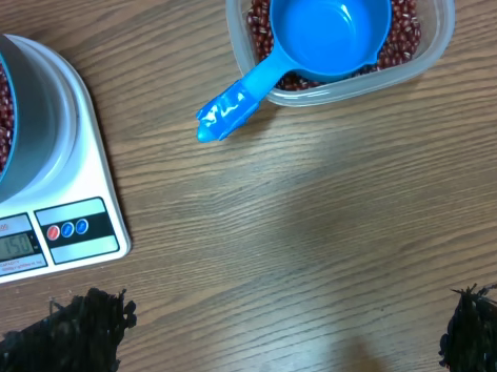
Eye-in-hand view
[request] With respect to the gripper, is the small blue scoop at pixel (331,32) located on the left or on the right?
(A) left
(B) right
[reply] B
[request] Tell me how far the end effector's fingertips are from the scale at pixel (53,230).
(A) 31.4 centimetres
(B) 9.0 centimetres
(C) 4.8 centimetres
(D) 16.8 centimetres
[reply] A
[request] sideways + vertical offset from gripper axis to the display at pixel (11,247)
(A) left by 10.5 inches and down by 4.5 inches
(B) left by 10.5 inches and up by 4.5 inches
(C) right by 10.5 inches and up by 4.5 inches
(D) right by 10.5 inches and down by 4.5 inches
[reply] A
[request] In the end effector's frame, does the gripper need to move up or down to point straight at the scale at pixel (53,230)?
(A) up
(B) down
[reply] B
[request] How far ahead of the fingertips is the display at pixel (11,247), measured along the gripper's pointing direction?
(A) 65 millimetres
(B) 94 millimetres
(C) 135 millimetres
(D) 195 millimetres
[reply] D
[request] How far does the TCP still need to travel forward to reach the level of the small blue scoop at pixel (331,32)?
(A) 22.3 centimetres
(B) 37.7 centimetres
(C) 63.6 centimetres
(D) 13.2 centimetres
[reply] A
